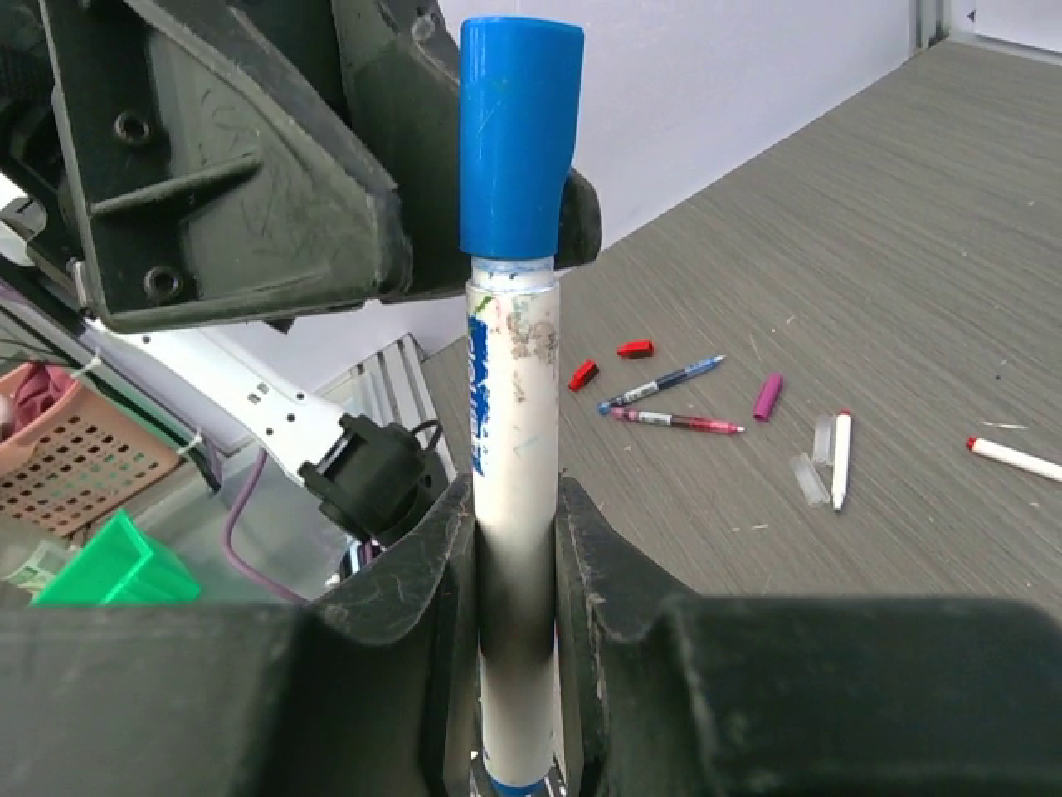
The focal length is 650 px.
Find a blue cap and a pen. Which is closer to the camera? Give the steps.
Blue cap: at (521, 65), depth ~ 8.4 cm
Pen: at (676, 377), depth ~ 58.2 cm
Depths: 8.4 < 58.2
Answer: blue cap
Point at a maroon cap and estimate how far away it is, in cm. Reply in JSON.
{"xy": [769, 394], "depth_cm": 52.3}
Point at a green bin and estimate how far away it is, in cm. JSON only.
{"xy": [160, 580], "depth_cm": 64.5}
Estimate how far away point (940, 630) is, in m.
0.033
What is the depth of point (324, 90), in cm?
15.6
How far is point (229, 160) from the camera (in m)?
0.109
